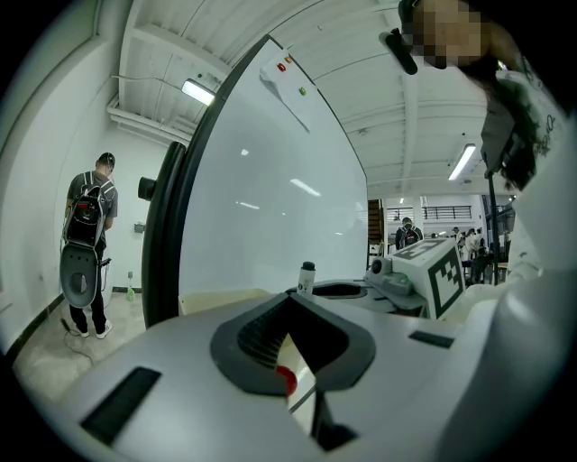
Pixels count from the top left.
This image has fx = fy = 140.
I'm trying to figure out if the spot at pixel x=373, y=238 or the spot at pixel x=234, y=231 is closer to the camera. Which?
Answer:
The spot at pixel x=234, y=231.
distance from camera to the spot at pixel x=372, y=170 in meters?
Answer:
2.52 meters.
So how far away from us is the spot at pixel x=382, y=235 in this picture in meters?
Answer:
3.52 meters.
